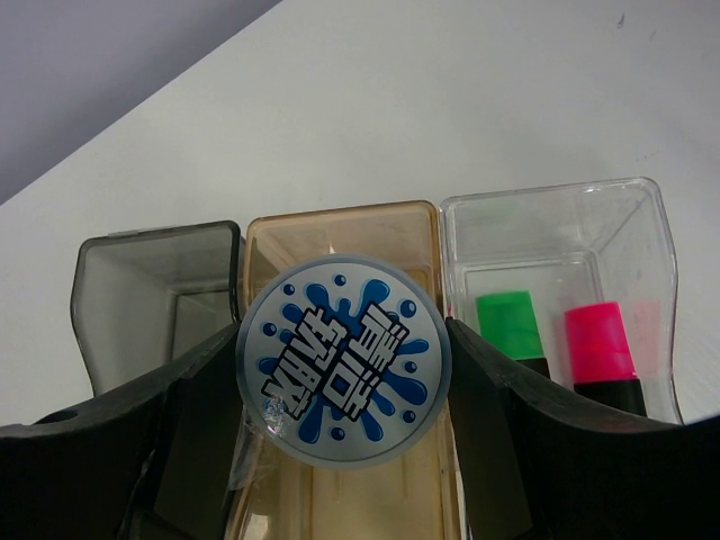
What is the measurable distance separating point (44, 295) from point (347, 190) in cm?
20.7

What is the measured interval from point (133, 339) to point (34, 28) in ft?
0.667

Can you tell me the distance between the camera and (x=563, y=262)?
0.223 m

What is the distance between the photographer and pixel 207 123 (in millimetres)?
303

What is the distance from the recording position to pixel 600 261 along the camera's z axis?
219 millimetres

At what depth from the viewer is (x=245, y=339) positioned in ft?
0.427

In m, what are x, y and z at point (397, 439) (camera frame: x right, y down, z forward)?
(0.010, 0.047, 0.126)

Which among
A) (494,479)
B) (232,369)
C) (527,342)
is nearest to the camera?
(494,479)

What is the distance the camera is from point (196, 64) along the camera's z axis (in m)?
0.326

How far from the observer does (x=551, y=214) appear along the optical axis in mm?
189

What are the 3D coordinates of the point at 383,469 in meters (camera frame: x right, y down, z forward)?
(0.010, 0.093, 0.210)

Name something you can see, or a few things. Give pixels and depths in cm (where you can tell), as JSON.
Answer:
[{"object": "tan translucent rectangular tray", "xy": [338, 214], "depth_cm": 19.1}, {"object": "green-capped black marker", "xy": [509, 324], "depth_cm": 20.3}, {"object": "pink-capped black marker", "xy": [596, 338], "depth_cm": 19.0}, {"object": "round blue-and-white printed disc", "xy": [343, 358], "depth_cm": 12.9}, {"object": "clear plastic rectangular tray", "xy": [563, 225]}, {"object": "smoky grey rectangular tray", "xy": [146, 280], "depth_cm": 23.4}]

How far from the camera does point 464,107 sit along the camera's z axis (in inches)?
10.52

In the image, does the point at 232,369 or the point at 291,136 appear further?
the point at 291,136

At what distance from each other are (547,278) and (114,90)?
1.052ft

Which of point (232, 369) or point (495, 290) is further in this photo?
point (495, 290)

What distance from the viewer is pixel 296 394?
0.129m

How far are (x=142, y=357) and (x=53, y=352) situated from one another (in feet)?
0.267
